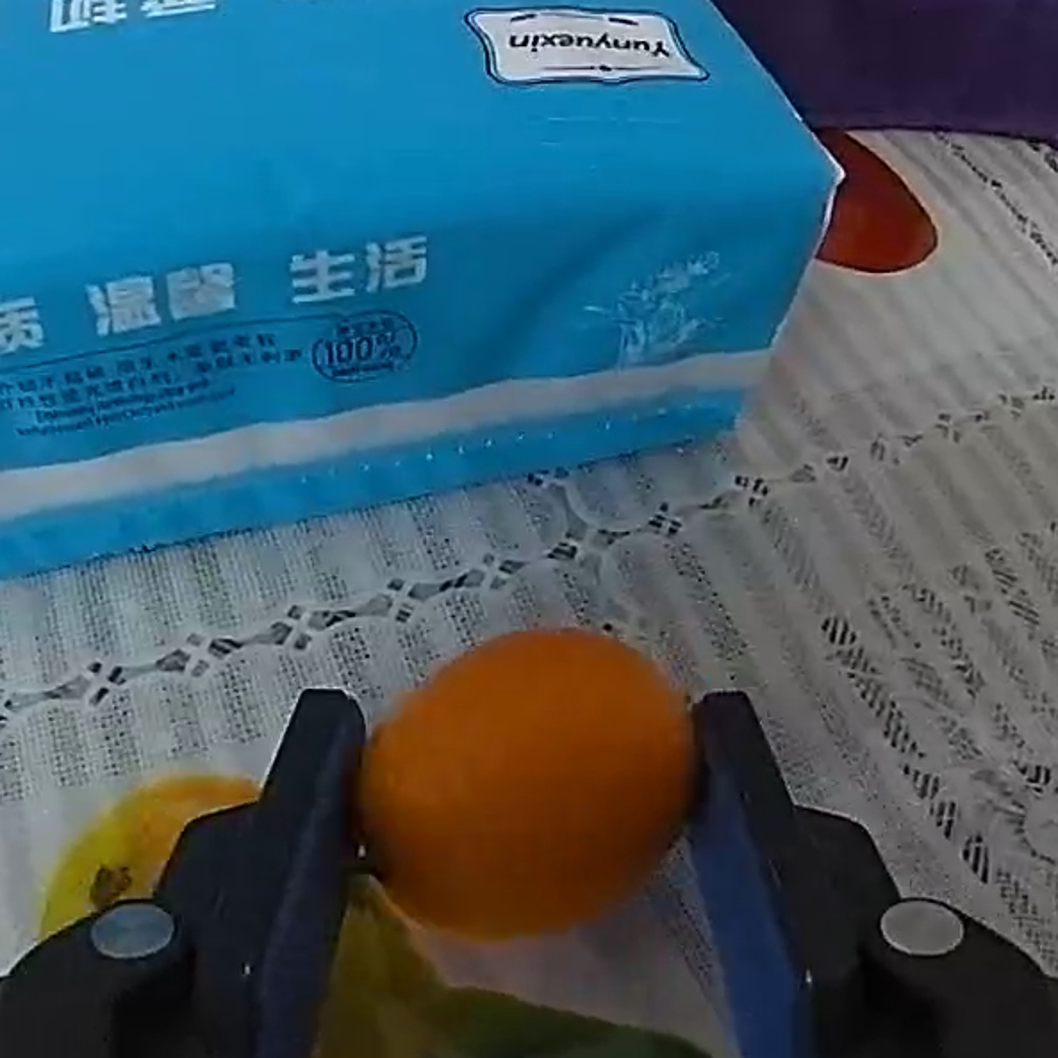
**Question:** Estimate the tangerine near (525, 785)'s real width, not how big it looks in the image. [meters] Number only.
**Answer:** 0.034

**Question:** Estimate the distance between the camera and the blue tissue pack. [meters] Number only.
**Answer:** 0.099

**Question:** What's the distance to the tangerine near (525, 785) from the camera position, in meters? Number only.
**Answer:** 0.097

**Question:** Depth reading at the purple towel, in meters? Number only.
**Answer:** 0.214

